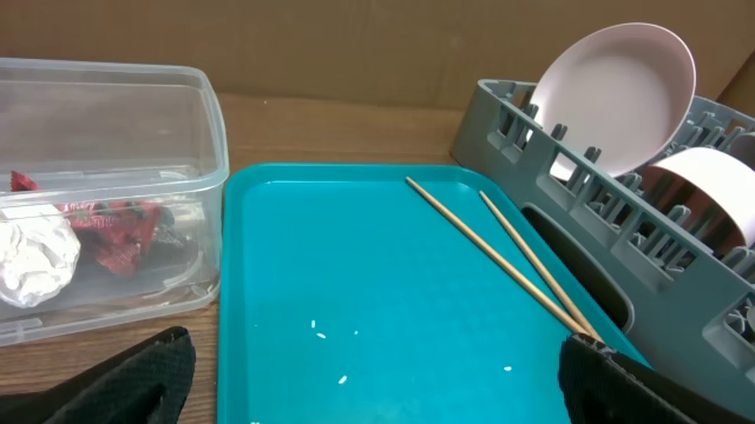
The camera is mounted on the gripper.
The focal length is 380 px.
Prompt: In this wrist-cam shot, is the grey dish rack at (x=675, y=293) on the left or the right side of the fingers?
Response: Right.

Prompt: In this picture, how far from the camera is the grey dish rack? Roughly is fine.
Response: 28 centimetres.

